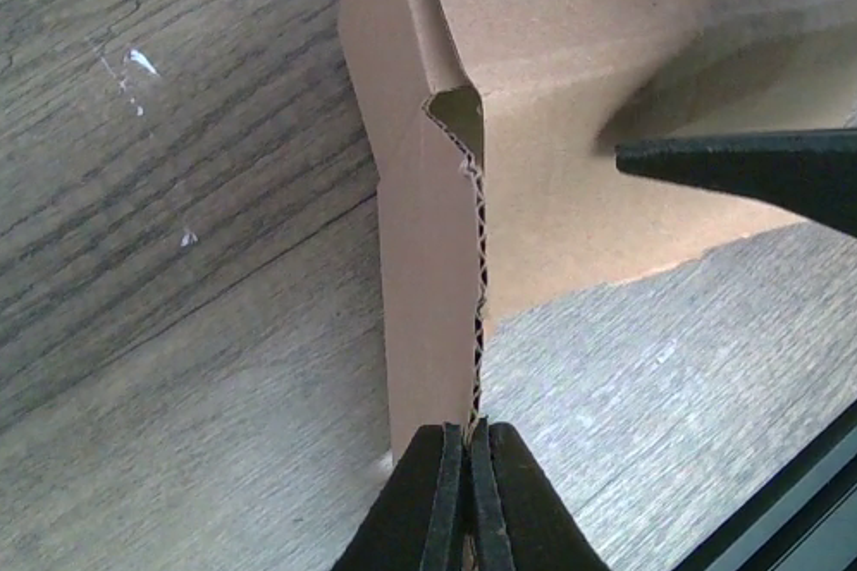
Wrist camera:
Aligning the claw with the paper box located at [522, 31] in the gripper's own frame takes 1.0 cm to the right and 5.1 cm up.
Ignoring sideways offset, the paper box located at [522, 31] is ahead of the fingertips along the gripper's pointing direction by 5.3 cm.
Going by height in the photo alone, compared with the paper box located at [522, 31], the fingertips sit lower.
